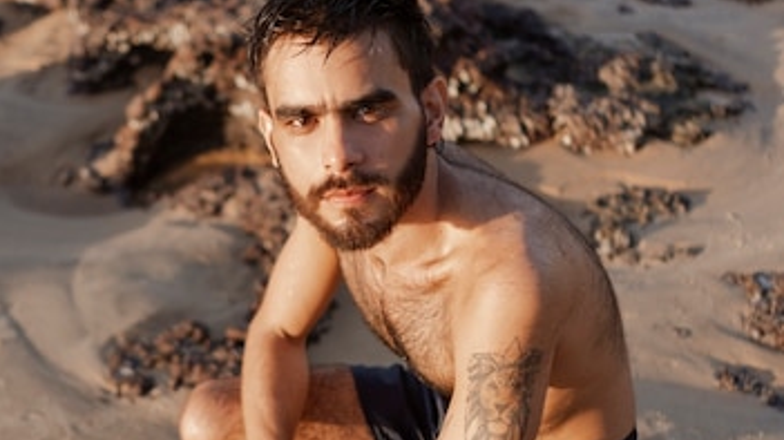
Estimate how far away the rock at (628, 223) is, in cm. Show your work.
Edge pixels: (606, 260), (679, 191)
Real size: about 38.3 cm
Size in the image = sqrt((679 - 606)^2 + (260 - 191)^2) = 100 px
Focal length: about 1180 px
Distance from the camera = focal length * real size / size in the image = 1180 * 38.3 / 100 = 451.9 cm
